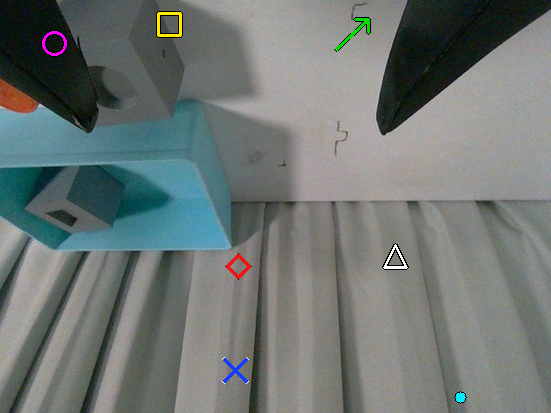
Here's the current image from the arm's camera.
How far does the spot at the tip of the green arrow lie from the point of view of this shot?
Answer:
Roughly 34.4cm.
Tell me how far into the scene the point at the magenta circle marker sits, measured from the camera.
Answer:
Roughly 8.3cm.
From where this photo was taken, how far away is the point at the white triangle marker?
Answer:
Roughly 55.3cm.
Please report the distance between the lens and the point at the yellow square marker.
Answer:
Roughly 34.9cm.
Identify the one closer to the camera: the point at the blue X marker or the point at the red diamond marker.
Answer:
The point at the blue X marker.
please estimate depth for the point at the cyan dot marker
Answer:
Roughly 43.8cm.
